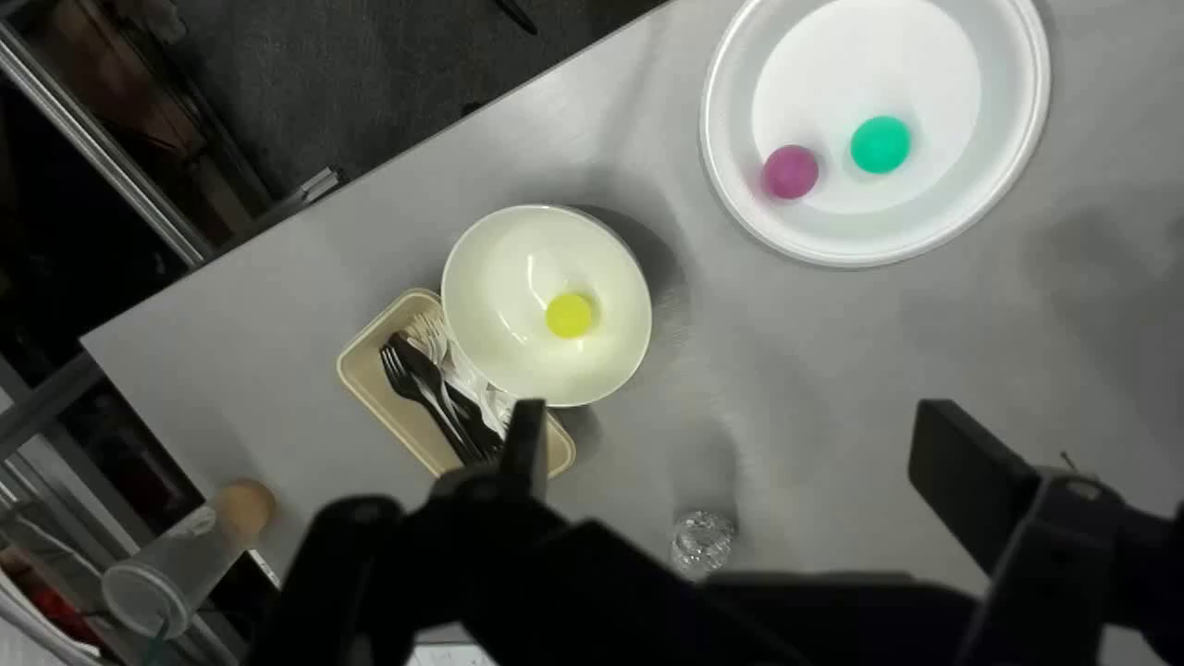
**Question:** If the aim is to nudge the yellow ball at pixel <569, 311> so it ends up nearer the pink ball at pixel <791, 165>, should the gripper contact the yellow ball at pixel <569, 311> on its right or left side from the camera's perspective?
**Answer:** left

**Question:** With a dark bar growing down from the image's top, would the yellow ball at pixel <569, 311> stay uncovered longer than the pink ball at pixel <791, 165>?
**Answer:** yes

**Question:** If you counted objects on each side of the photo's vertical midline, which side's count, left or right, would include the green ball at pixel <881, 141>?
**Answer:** right

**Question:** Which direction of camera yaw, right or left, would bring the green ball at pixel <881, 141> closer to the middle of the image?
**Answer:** right

